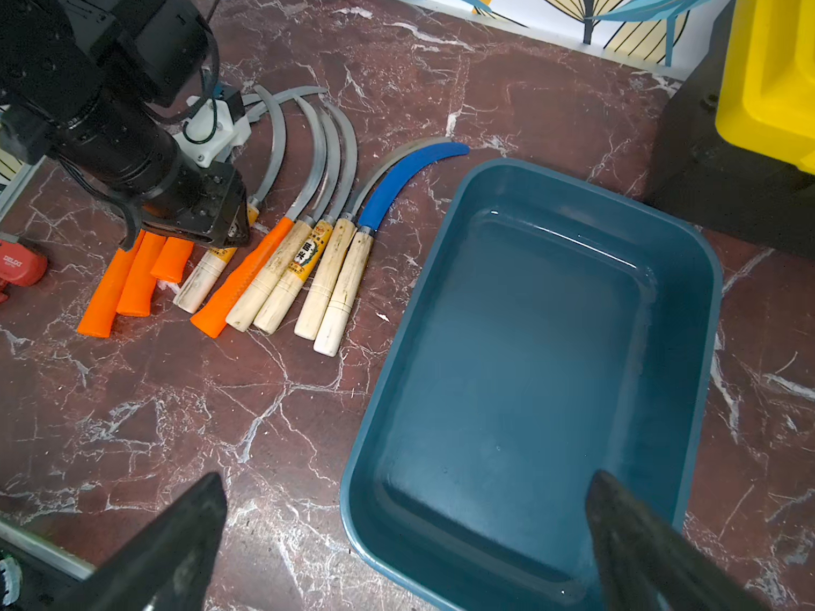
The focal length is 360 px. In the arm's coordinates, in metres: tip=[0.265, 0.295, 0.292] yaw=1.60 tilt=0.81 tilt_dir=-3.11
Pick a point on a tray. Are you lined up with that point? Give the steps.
Tray: at (539, 357)
Spot straight below the gripper: (406, 444)
Gap right in the image ~ 0.136 m
Gap up in the image ~ 0.078 m
Image right, in the arm's axes = (cos(yaw), sin(yaw)) = (cos(1.60), sin(1.60)) = (-0.029, 1.000)
Image up, in the arm's axes = (-sin(yaw), cos(yaw)) = (-1.000, -0.029)
Move = gap right * image right + gap up * image up = 0.136 * (-0.029, 1.000) + 0.078 * (-1.000, -0.029) = (-0.082, 0.134) m
New position = tip + move = (0.265, 0.295) + (-0.082, 0.134) = (0.183, 0.429) m
Length of the move = sqrt((-0.082)**2 + 0.134**2) = 0.157 m
Lined up (within 0.02 m)? 0.157 >= 0.02, so no
